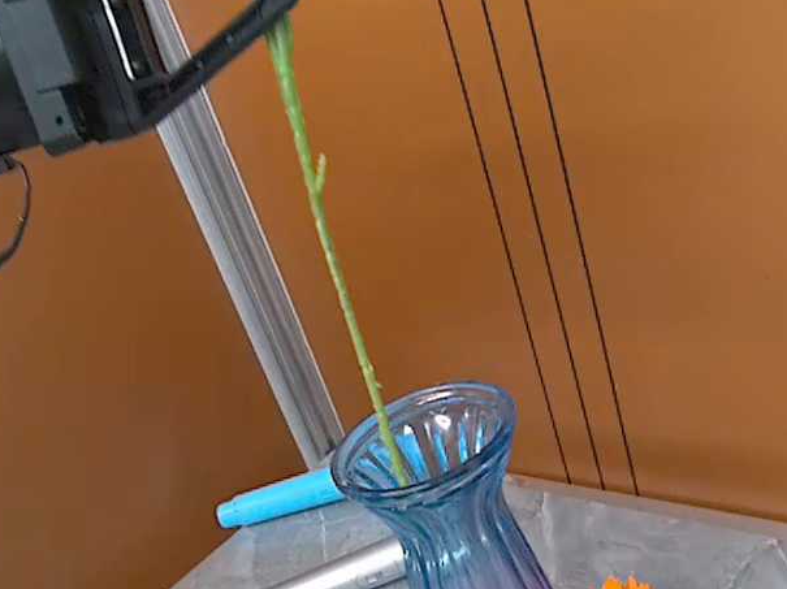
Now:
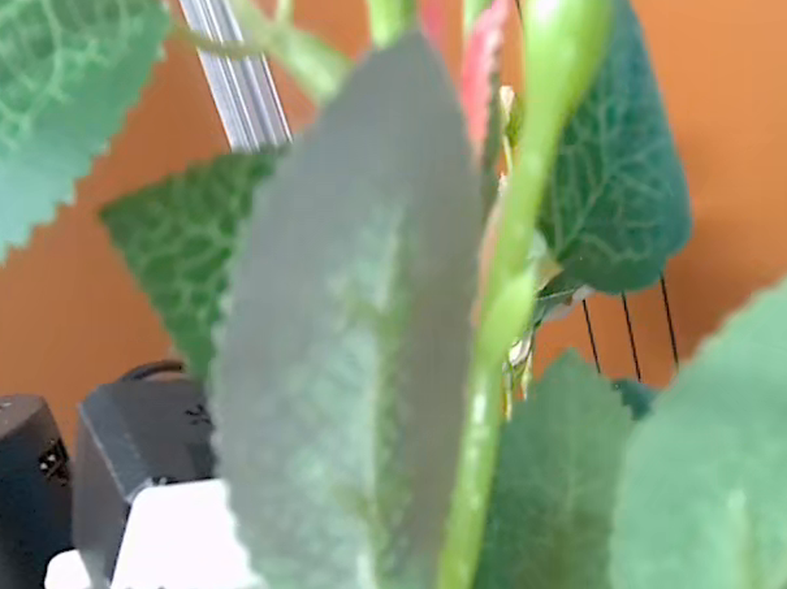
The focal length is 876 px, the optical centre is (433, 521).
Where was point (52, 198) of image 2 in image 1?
moved
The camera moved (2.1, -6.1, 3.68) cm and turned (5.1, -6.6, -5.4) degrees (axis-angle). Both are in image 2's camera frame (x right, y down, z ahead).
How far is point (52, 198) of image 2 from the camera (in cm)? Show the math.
Match in image 1: it moved, so can't triangulate
Depth by eye ≈ 8.2 cm
